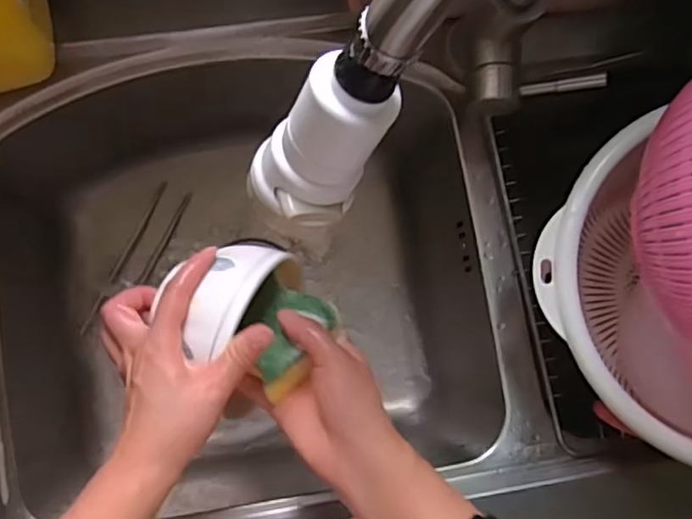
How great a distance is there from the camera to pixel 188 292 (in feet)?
1.251

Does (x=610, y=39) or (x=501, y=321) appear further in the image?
(x=610, y=39)

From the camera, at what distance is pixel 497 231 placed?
0.519m

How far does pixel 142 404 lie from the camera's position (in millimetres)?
346

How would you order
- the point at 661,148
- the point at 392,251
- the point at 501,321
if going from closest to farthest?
the point at 661,148 < the point at 501,321 < the point at 392,251

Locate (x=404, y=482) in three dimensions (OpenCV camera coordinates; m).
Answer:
(0.032, 0.123, 0.338)

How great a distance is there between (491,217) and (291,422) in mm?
249

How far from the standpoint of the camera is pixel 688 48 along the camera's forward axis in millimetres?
558

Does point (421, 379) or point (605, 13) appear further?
point (421, 379)

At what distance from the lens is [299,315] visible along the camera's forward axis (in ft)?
1.314

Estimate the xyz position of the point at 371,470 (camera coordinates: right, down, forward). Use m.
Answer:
(0.014, 0.119, 0.345)

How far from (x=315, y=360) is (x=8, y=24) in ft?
0.955

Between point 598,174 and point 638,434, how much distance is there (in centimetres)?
18.5

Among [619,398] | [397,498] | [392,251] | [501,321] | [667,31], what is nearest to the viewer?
[397,498]

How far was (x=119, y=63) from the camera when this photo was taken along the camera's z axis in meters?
0.493

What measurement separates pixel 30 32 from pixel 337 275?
38.5cm

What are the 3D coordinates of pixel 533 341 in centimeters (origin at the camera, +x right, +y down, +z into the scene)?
(15.3, 6.7, 51.0)

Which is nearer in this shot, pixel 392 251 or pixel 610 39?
pixel 610 39

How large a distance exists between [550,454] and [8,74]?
505 mm

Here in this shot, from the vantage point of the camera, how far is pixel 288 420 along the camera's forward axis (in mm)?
384

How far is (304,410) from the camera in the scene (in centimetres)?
38.1

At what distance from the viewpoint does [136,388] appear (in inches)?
13.89

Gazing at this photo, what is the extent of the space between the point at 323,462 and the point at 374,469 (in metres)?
0.034
